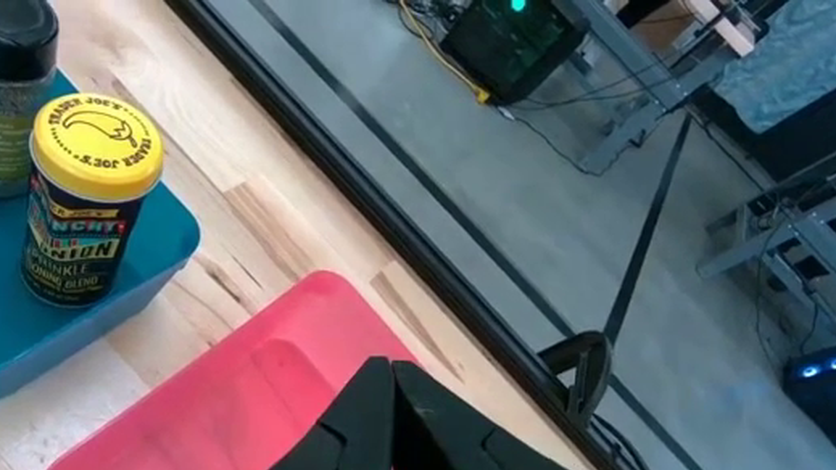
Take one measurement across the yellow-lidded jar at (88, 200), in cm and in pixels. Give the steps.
Physical size ≈ 4.8 cm
Opposite edges: (29, 196), (141, 204)
Size in the image = √((141 - 29)² + (204 - 196)²) = 112 px
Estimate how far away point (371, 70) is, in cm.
224.2
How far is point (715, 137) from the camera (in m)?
4.38
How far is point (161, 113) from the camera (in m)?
0.38
